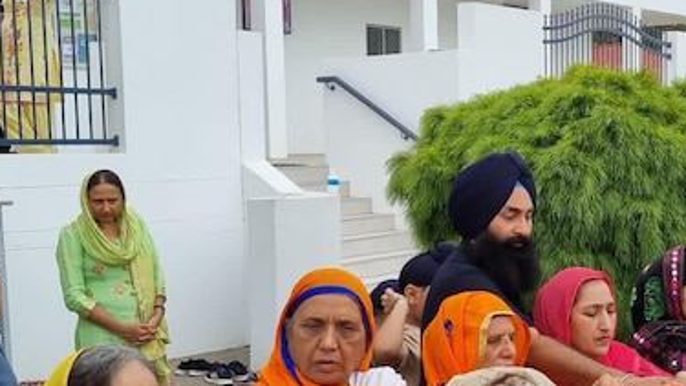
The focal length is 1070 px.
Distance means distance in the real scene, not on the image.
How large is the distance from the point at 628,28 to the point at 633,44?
424 millimetres

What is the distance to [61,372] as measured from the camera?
2491 millimetres

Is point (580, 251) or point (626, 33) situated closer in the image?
point (580, 251)

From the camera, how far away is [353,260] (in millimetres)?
9675

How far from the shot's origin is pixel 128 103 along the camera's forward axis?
8.14 metres

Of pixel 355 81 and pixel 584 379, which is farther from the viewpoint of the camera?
pixel 355 81

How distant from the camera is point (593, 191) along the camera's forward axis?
6.06m

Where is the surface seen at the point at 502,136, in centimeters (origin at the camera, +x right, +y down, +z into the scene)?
(98, -35, 659)

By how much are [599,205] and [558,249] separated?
0.35 meters

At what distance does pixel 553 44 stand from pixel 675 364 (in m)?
8.87

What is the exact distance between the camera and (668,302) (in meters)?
3.75

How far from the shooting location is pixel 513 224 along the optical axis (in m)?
3.67

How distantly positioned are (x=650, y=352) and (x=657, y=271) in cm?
39

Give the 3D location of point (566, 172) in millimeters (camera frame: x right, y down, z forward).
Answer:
(1299, -121, 6166)

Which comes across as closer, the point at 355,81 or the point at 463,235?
the point at 463,235

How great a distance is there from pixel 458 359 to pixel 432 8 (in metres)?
11.3

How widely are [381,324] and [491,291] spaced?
109 cm

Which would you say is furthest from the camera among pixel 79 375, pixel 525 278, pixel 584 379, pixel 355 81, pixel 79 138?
pixel 355 81

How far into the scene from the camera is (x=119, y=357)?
2.50 metres

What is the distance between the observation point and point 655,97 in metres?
6.64

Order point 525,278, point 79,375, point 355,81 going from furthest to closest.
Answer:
point 355,81
point 525,278
point 79,375

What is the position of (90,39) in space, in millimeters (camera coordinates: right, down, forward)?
(-1797, -1104, 8203)

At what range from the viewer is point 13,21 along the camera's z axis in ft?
25.5
